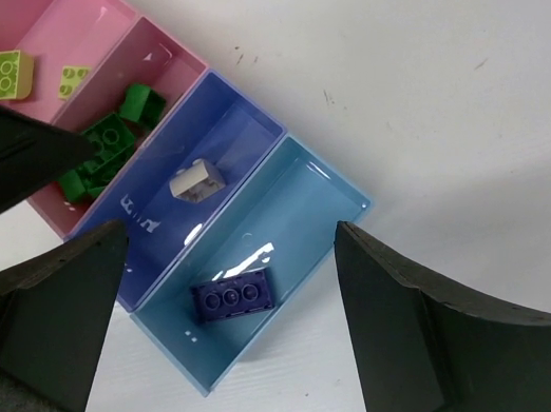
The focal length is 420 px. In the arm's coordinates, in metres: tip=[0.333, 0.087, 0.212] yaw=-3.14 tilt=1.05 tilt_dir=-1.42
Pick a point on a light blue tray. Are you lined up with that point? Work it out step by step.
Light blue tray: pixel (276, 226)
Spot straight below the gripper: (299, 239)
Offset right in the picture ≈ -0.019 m
Offset up in the picture ≈ 0.011 m
Picture right, in the arm's axes = (cos(yaw), sin(yaw)) = (cos(-3.14), sin(-3.14)) = (-1.000, -0.002)
Picture up, in the arm's axes = (-sin(yaw), cos(yaw)) = (0.002, -1.000)
Move = offset right · picture right + offset up · picture up = -0.019 · (-1.000, -0.002) + 0.011 · (0.002, -1.000) = (0.019, -0.011) m
New position = tip + move = (0.333, 0.087) + (0.019, -0.011) = (0.352, 0.076) m
Length of the move = √(0.019² + (-0.011)²) = 0.022 m
Lined up (within 0.02 m)? 0.022 ≥ 0.02, so no
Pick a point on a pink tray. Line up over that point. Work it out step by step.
Pink tray: pixel (37, 4)
Spot straight below the gripper: (299, 239)
Offset right in the picture ≈ -0.251 m
Offset up in the picture ≈ 0.227 m
Picture right, in the arm's axes = (cos(yaw), sin(yaw)) = (cos(-3.14), sin(-3.14)) = (-1.000, -0.002)
Picture up, in the arm's axes = (-sin(yaw), cos(yaw)) = (0.002, -1.000)
Move = offset right · picture right + offset up · picture up = -0.251 · (-1.000, -0.002) + 0.227 · (0.002, -1.000) = (0.251, -0.226) m
New position = tip + move = (0.333, 0.087) + (0.251, -0.226) = (0.584, -0.139) m
Length of the move = √(0.251² + (-0.226)²) = 0.338 m
Lined up to begin with (within 0.02 m)? 0.338 ≥ 0.02, so no
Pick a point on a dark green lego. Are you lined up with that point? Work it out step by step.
Dark green lego: pixel (143, 108)
Spot straight below the gripper: (299, 239)
Offset right in the picture ≈ -0.122 m
Offset up in the picture ≈ 0.106 m
Picture right, in the arm's axes = (cos(yaw), sin(yaw)) = (cos(-3.14), sin(-3.14)) = (-1.000, -0.002)
Picture up, in the arm's axes = (-sin(yaw), cos(yaw)) = (0.002, -1.000)
Move = offset right · picture right + offset up · picture up = -0.122 · (-1.000, -0.002) + 0.106 · (0.002, -1.000) = (0.122, -0.106) m
New position = tip + move = (0.333, 0.087) + (0.122, -0.106) = (0.455, -0.019) m
Length of the move = √(0.122² + (-0.106)²) = 0.162 m
Lined up (within 0.02 m)? 0.162 ≥ 0.02, so no
